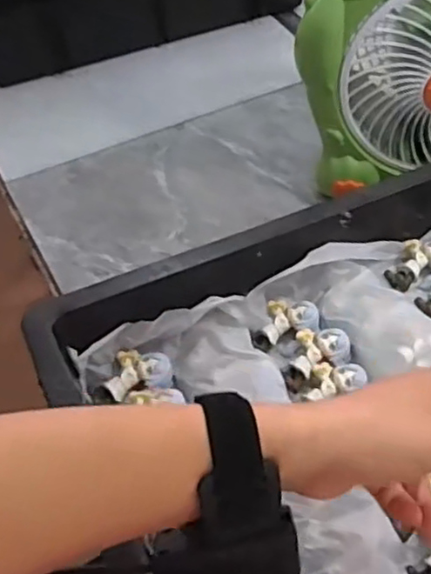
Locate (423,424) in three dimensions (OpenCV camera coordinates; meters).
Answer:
(0.095, 0.063, 0.293)

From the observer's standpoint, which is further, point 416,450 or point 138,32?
point 138,32

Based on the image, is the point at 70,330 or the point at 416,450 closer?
the point at 416,450

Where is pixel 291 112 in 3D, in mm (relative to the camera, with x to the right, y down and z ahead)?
(85, -195, 726)

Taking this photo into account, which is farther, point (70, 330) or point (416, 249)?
point (416, 249)

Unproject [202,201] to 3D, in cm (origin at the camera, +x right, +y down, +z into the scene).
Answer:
(-1.1, -8.3, 64.2)

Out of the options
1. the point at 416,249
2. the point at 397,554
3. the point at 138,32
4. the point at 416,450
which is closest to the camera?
the point at 416,450

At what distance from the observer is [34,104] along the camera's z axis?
2.668ft

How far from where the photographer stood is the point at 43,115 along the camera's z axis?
2.687 feet

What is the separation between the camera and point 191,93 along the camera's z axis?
2.811 feet

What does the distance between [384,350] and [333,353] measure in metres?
0.04

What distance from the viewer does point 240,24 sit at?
2.783ft

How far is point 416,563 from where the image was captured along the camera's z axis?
0.42 meters

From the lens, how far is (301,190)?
65.5 centimetres

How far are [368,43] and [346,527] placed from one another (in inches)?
14.45

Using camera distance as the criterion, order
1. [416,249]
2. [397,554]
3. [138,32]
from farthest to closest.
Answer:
[138,32] → [416,249] → [397,554]

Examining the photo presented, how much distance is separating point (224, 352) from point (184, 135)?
0.30 m

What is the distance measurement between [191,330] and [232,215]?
6.40 inches

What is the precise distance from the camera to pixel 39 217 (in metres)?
0.66

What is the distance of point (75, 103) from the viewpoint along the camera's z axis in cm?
82.2

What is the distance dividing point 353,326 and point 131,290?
175 millimetres

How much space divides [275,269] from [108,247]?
183mm

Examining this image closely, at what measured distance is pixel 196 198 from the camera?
0.64 m
